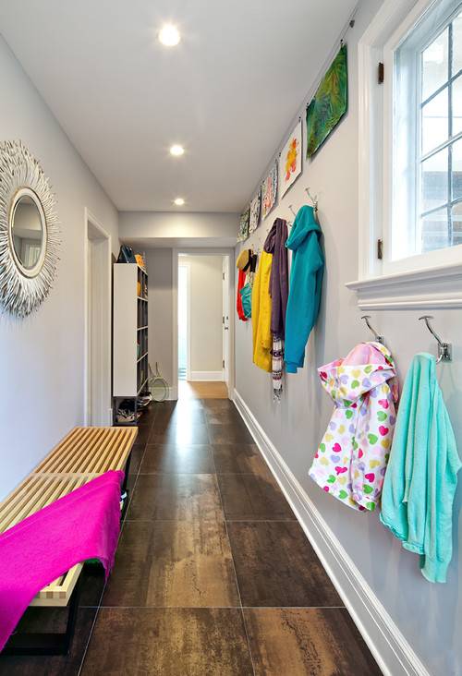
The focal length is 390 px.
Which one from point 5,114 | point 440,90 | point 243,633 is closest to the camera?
point 440,90

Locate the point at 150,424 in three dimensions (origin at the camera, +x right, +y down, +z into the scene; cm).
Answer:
(-87, 93, 413)

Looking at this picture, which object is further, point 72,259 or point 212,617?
point 72,259

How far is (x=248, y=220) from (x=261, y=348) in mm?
1827

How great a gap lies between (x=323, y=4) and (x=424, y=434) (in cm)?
163

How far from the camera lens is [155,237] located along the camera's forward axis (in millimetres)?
4570

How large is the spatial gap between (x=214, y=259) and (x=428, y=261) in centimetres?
583

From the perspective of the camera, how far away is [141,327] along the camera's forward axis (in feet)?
15.8

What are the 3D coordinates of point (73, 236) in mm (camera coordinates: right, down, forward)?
(-1091, -701, 2668)

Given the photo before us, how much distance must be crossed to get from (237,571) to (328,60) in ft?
7.88

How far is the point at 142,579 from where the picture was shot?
170 centimetres

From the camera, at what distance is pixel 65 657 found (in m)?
1.31

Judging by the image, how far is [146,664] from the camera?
1280 mm

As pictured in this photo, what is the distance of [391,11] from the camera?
1260 mm

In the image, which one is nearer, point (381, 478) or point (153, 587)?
point (381, 478)

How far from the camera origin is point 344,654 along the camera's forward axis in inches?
52.2

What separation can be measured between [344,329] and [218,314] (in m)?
5.23

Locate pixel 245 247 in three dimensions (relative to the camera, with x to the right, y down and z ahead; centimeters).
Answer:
(16, -100, 424)

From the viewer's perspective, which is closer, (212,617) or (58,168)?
(212,617)

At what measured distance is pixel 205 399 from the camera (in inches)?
211

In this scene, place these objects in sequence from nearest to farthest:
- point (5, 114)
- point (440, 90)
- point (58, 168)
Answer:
point (440, 90) → point (5, 114) → point (58, 168)

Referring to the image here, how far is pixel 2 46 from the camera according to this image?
166cm

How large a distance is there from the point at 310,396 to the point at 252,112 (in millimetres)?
1707
